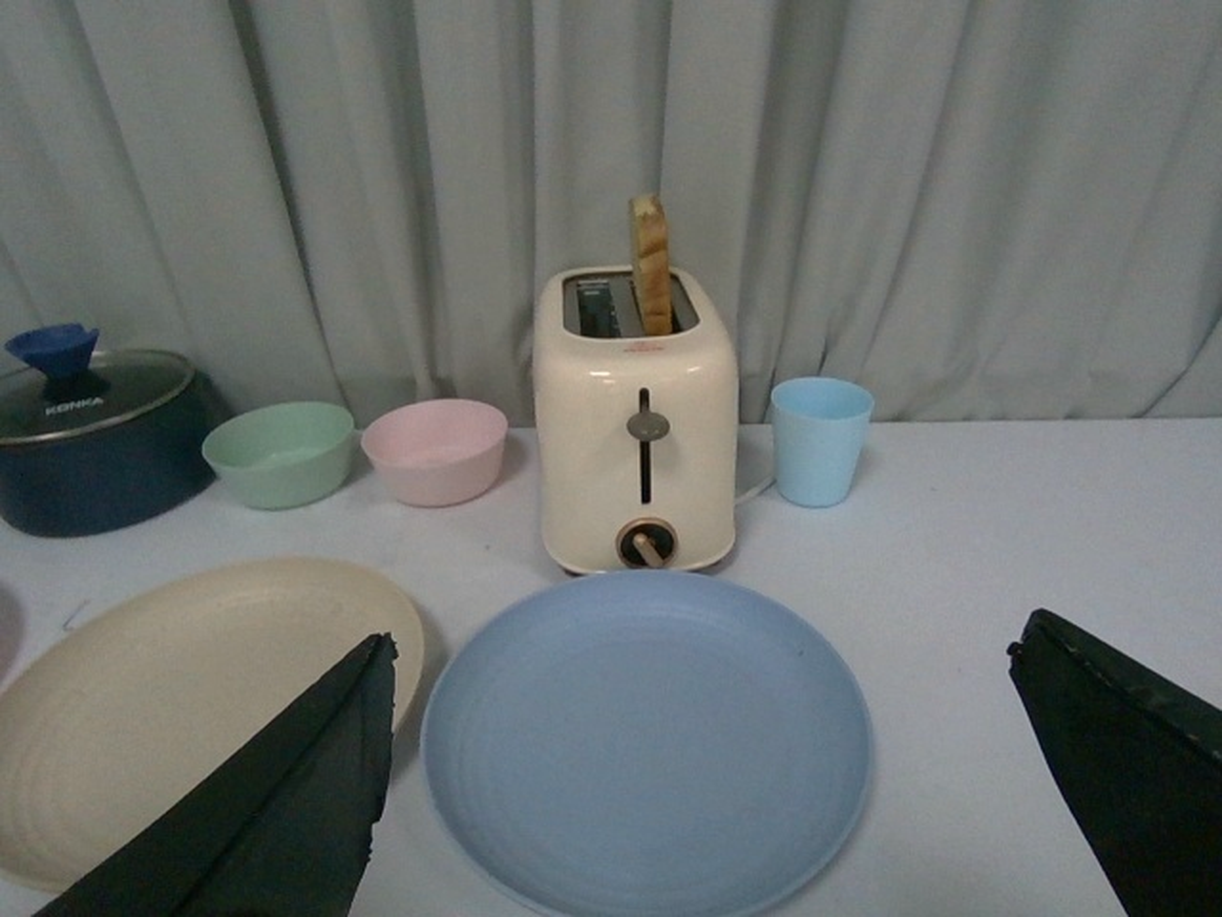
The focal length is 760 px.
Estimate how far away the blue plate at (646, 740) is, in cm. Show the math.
Actual size ≈ 21.9 cm
Edges: (422, 744), (869, 744)
Size in the image = 869 − 422 = 447 px
Depth = focal length × actual size ÷ size in the image = 760 × 21.9 ÷ 447 = 37.2 cm
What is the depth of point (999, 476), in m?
0.62
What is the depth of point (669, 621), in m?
0.47
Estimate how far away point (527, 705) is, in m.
0.41
